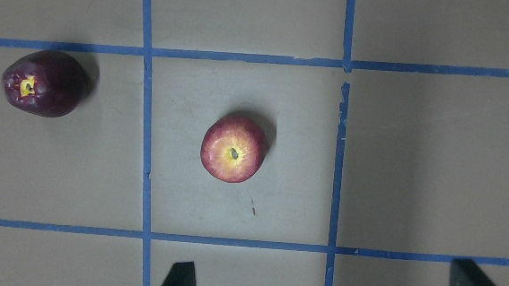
**Question:** With the dark purple apple at pixel column 45, row 82 as reference, answer right or left: where is the red apple at pixel column 234, row 144 in the image?
**Answer:** right

**Question:** To put the dark purple apple at pixel column 45, row 82 at the red apple at pixel column 234, row 144, which way in the frame must it move? Answer with up or down.
**Answer:** down

